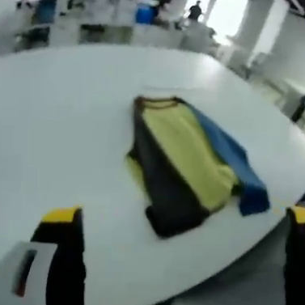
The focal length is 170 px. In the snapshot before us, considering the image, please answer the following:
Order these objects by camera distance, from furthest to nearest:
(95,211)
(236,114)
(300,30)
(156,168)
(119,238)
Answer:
1. (300,30)
2. (236,114)
3. (156,168)
4. (95,211)
5. (119,238)

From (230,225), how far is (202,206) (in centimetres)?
7.4

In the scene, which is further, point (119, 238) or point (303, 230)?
point (119, 238)

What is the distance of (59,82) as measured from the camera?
1.722 feet

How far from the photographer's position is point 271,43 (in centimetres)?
300.3

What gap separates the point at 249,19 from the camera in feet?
9.649

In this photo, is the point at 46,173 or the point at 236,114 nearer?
the point at 46,173

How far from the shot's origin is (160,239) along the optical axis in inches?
10.28

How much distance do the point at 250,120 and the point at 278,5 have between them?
178.71 inches

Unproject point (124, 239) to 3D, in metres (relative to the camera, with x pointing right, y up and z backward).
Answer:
(-0.051, -0.141, -0.252)

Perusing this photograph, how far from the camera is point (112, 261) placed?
22.4cm

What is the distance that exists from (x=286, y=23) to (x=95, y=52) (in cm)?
513.6

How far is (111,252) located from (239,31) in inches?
203.83

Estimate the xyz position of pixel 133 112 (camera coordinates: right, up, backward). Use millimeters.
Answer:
(-53, 108, -466)

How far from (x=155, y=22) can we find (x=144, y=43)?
40.7cm

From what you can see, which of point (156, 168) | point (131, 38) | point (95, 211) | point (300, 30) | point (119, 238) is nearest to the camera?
point (119, 238)

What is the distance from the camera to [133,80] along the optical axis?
0.623 meters

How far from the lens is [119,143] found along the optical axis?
1.290 feet

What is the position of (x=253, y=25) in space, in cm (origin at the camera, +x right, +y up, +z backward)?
(242.9, 323.2, -290.7)

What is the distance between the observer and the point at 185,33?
7.168 ft

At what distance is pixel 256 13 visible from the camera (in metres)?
2.681

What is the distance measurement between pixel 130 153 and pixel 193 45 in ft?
8.191

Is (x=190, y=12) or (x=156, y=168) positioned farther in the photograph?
(x=190, y=12)
